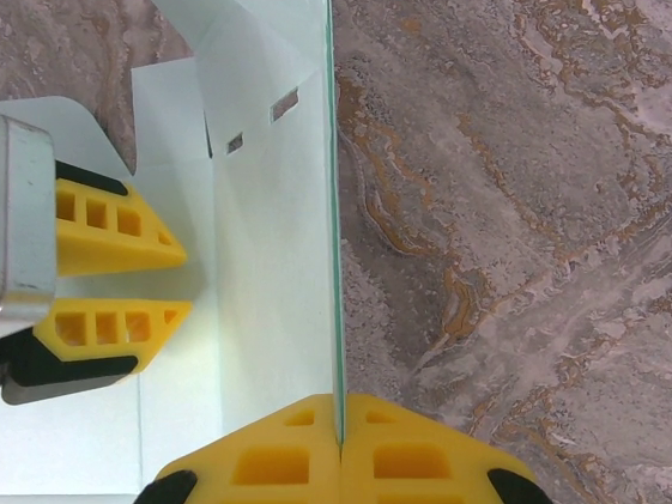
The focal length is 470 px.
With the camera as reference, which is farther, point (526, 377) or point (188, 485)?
point (526, 377)

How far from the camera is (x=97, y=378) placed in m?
0.150

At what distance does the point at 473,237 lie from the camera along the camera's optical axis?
0.645 feet

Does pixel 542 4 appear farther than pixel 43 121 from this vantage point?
No

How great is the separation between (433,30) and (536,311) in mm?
127

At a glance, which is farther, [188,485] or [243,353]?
[243,353]

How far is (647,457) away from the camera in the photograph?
191 millimetres

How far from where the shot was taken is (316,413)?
0.084 m

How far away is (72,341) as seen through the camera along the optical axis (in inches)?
5.78

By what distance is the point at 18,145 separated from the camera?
0.090 m

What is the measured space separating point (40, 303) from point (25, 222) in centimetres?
1.6

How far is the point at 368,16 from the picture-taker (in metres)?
0.200

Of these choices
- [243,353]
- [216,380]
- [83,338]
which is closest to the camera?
[83,338]

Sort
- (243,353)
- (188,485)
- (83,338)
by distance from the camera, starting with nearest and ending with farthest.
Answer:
1. (188,485)
2. (83,338)
3. (243,353)

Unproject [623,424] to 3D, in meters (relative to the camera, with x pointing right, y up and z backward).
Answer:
(0.118, -0.071, -0.192)

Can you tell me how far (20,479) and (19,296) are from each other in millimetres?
180

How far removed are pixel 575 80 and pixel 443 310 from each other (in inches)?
4.35

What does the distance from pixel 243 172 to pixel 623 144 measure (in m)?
0.155

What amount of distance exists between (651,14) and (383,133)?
4.70 inches

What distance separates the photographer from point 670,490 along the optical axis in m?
0.191

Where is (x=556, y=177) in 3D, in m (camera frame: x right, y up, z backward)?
(0.092, 0.031, -0.193)

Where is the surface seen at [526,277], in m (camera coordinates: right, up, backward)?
(0.079, -0.010, -0.195)

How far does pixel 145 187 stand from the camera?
0.687 ft
